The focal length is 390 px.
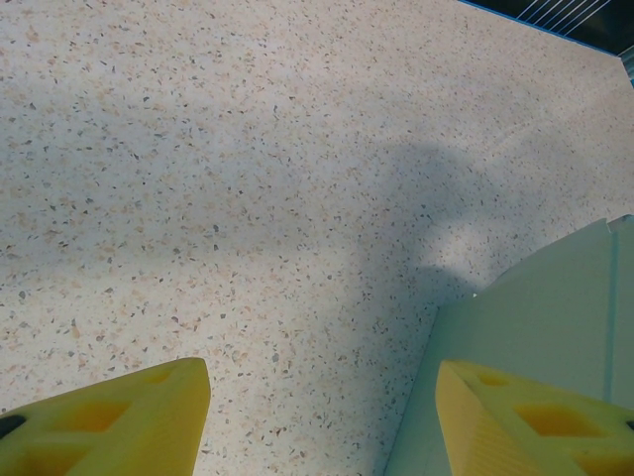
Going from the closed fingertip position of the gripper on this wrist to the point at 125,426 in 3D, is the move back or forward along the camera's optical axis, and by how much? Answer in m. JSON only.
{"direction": "back", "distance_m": 0.032}

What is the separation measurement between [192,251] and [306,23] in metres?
0.219

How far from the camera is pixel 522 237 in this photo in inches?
14.18

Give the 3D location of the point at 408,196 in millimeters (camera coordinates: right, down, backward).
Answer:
(74, -33, -311)

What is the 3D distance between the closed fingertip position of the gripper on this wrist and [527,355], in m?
0.102

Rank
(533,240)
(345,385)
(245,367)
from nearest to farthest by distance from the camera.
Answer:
(245,367) → (345,385) → (533,240)

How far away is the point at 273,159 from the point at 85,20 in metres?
0.141

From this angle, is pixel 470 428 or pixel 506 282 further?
pixel 506 282

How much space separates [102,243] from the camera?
0.202 m

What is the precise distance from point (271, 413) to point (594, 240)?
0.177m

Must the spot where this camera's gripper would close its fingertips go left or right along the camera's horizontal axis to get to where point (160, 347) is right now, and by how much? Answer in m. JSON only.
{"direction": "left", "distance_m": 0.082}

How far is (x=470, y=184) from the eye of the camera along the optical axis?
349 millimetres

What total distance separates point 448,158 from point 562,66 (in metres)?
0.306

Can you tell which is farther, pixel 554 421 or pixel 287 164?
pixel 287 164

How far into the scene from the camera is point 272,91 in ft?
0.924

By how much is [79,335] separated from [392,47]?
0.341 m

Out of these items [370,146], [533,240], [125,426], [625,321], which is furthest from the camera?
[533,240]

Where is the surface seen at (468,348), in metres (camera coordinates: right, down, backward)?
(0.079, 0.058, -0.201)

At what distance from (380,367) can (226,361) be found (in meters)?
0.102

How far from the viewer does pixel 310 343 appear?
236mm

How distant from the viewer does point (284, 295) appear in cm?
23.8

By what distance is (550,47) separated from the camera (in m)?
0.512

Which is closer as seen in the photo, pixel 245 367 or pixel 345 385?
pixel 245 367

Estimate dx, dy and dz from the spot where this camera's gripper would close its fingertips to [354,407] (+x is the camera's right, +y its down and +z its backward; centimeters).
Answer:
(2.2, 7.0, -14.3)

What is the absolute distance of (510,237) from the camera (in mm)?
353

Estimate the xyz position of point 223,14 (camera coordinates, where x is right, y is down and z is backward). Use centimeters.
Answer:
(-6.9, -16.5, -28.3)

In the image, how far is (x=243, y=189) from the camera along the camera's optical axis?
247 mm
